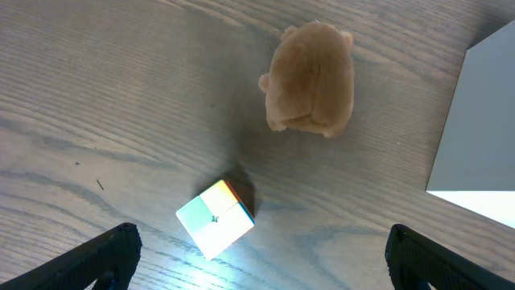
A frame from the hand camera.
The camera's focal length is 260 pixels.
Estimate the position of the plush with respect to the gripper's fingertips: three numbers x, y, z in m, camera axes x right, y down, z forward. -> (0.045, -0.091, 0.127)
